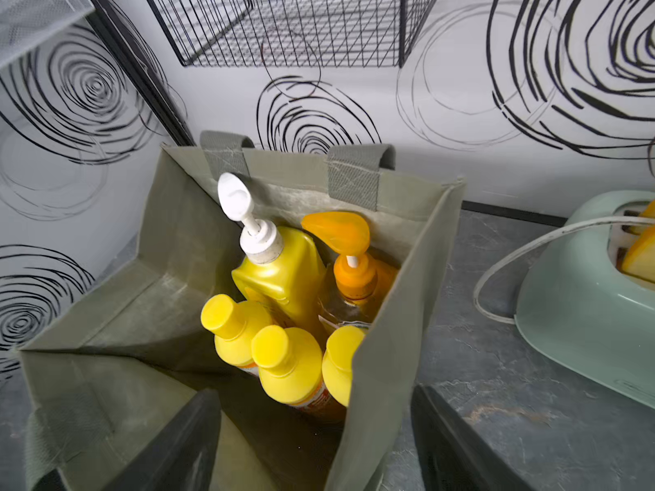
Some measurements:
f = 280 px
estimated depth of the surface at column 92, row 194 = 61.9 cm.
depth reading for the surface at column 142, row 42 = 60.3 cm.
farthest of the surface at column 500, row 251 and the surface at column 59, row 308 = The surface at column 59, row 308.
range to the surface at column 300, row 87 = 51.9 cm.
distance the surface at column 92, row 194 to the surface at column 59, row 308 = 25.9 cm.
